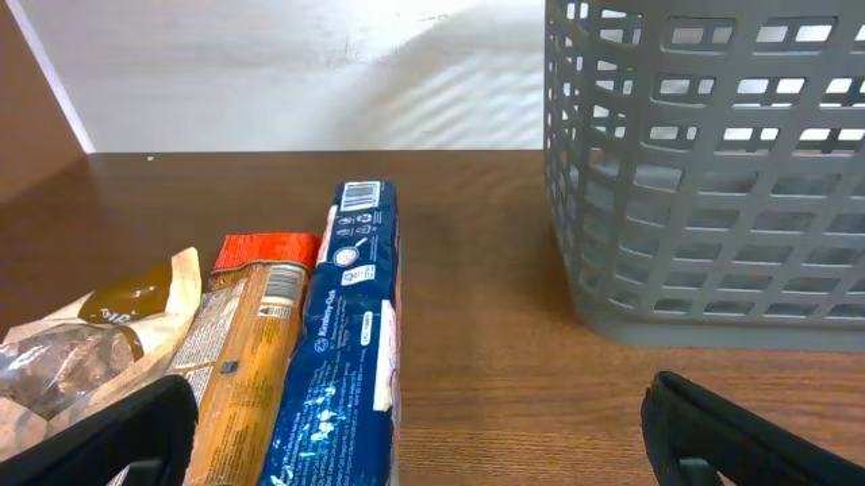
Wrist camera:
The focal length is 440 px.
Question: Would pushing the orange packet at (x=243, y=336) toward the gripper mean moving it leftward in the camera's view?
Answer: no

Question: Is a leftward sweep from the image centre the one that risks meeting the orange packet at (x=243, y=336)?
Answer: yes

